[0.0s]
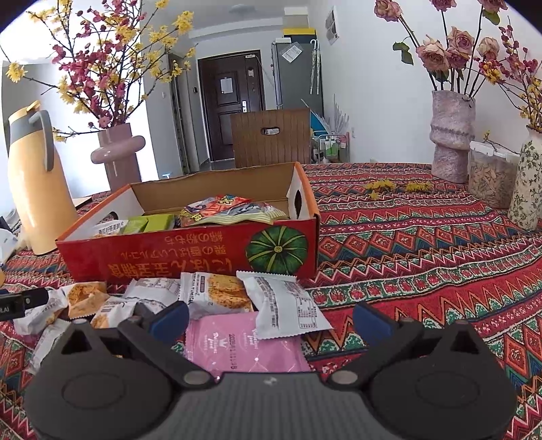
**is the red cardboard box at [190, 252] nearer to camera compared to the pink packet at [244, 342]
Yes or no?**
No

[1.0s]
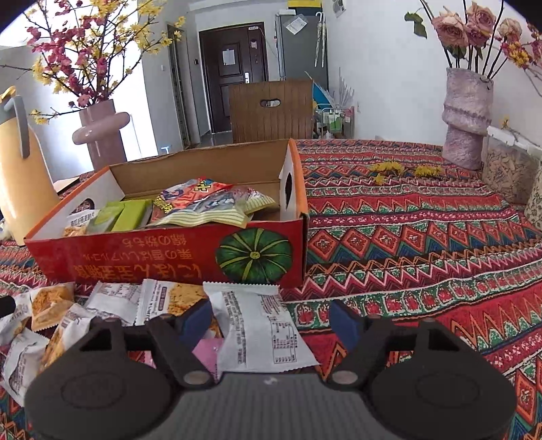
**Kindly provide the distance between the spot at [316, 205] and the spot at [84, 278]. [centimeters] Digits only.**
29.6

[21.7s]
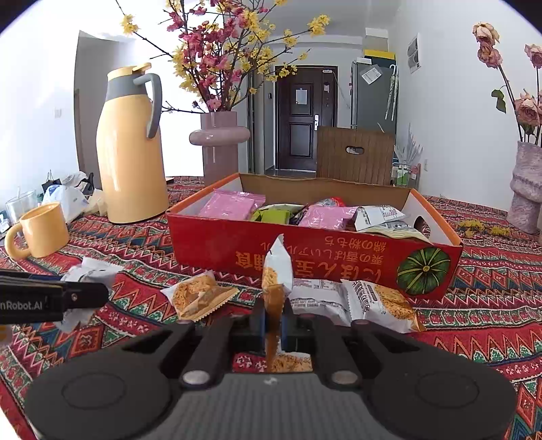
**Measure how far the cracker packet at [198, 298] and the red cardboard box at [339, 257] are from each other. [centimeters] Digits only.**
13.6

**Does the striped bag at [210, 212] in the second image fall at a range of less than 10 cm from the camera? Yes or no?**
No

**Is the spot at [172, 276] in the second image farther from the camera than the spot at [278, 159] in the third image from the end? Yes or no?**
No

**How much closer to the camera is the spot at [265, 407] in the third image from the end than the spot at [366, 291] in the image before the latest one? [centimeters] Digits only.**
15.5

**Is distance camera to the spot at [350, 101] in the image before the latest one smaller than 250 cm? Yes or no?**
Yes

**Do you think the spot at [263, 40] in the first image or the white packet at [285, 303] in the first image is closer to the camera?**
white packet at [285, 303] in the first image

